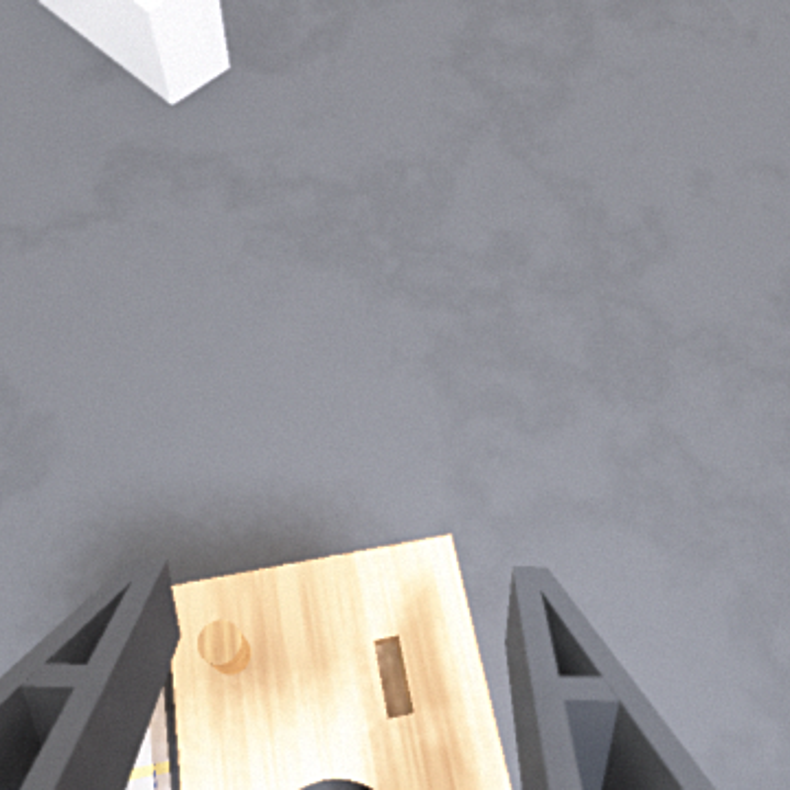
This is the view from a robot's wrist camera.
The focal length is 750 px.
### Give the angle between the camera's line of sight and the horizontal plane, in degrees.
64°

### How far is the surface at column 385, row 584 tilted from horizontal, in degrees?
0°

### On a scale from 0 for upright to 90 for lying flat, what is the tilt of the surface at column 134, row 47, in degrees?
0°

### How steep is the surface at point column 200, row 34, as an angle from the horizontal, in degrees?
90°

